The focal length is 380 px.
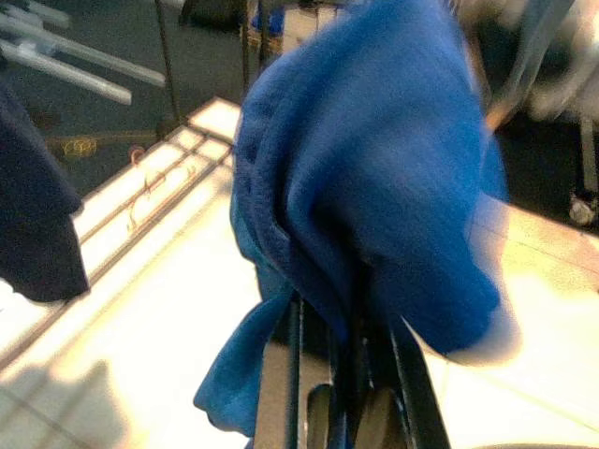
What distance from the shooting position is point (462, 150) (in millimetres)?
64

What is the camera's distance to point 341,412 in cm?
7.3

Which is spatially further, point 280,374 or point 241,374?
point 241,374

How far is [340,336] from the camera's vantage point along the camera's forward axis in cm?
7.6

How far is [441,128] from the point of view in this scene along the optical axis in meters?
0.064

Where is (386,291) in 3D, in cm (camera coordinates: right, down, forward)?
(1.6, 1.3, 7.3)

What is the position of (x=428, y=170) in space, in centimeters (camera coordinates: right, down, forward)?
(2.0, -0.8, 6.2)

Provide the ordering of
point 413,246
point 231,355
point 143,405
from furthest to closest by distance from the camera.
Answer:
point 143,405 → point 231,355 → point 413,246

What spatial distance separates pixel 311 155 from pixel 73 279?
0.658m

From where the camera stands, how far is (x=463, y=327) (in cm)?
7.2

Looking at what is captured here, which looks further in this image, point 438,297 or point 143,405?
point 143,405

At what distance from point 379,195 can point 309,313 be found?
2.9 cm

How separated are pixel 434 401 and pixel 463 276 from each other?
2.3 cm

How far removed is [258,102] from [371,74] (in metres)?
0.023

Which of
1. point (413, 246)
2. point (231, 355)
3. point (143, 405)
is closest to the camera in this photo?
point (413, 246)

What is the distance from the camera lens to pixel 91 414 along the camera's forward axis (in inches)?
30.40

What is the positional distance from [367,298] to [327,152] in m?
0.032

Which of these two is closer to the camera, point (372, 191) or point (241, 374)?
point (372, 191)

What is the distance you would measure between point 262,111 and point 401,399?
0.060 m

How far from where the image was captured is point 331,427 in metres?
0.069

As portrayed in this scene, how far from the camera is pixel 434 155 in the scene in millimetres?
63

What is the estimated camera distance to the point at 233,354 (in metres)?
0.101

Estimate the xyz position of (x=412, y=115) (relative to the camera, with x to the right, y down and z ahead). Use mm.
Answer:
(19, -18, 65)
